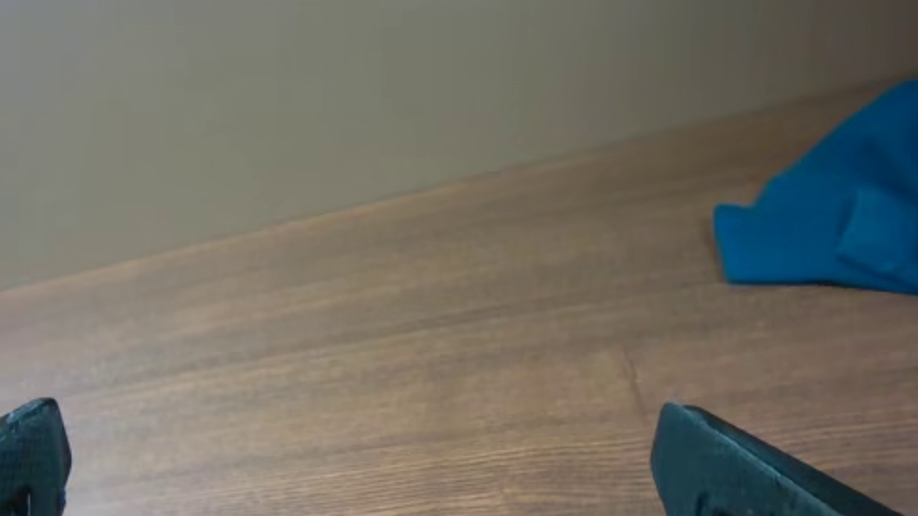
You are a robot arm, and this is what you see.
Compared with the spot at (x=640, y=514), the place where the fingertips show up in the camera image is higher.
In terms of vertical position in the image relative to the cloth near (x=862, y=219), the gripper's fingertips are further down.
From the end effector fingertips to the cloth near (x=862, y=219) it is 16 inches.
